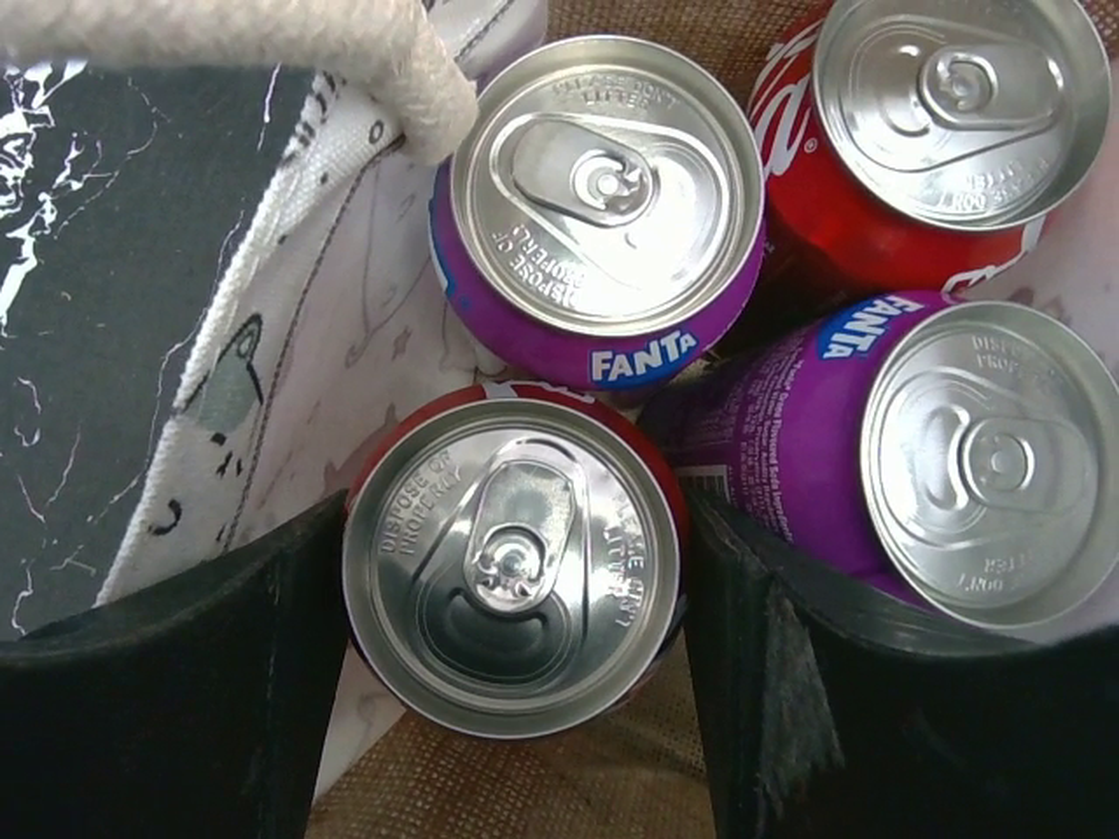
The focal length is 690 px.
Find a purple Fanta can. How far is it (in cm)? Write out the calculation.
Position in the image: (597, 205)
Opposite edges: (521, 368), (689, 60)
Apparent span = √((689 - 521)² + (368 - 60)²) = 351 px
True span ≈ 6.1 cm
Depth = focal length × true span / apparent span = 690 × 6.1 / 351 = 12.0 cm
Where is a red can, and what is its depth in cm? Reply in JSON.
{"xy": [927, 130], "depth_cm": 12.0}
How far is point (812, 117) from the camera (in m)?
0.121
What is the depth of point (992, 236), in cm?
12.4
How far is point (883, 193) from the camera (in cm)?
11.9
